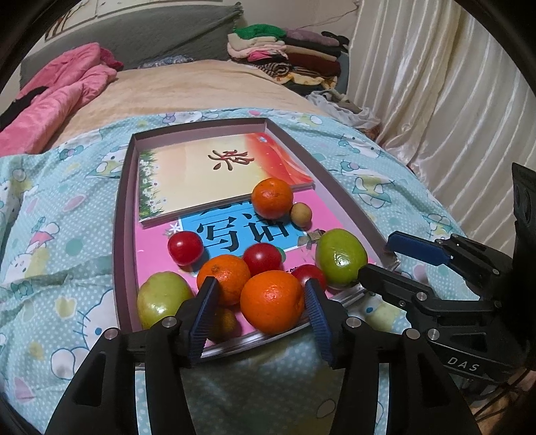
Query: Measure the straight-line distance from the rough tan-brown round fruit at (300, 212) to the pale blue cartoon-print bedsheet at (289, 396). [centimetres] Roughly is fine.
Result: My estimate is 16 centimetres.
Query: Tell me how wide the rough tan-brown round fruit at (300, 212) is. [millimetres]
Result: I'd estimate 21 millimetres.
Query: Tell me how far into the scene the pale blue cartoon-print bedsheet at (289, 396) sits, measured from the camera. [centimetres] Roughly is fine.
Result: Somewhere near 11 centimetres.
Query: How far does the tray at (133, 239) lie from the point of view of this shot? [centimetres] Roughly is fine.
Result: The tray at (133, 239) sits about 17 centimetres away.
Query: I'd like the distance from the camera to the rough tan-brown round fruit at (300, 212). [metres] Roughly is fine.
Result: I'd say 0.20 metres.
